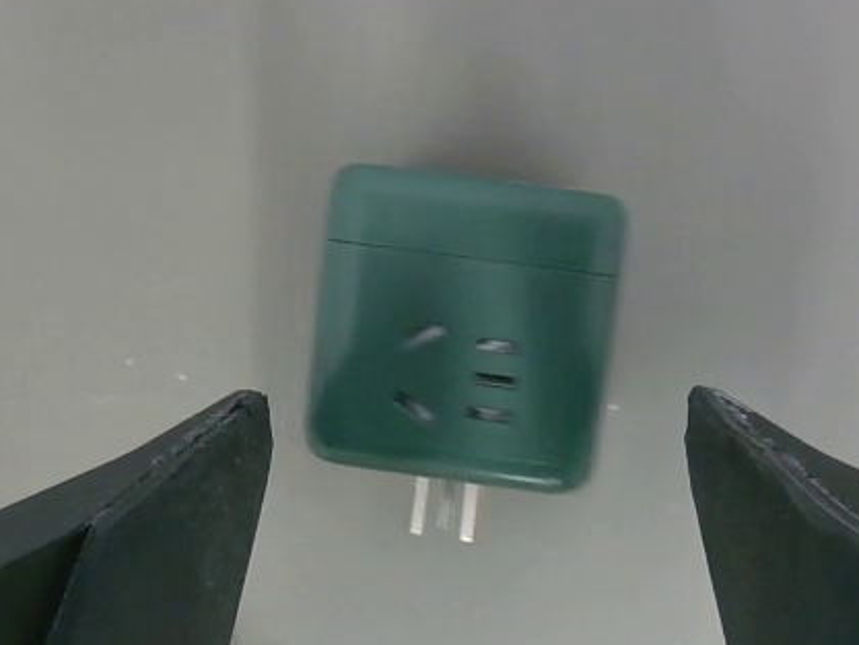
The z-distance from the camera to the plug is 6 in.
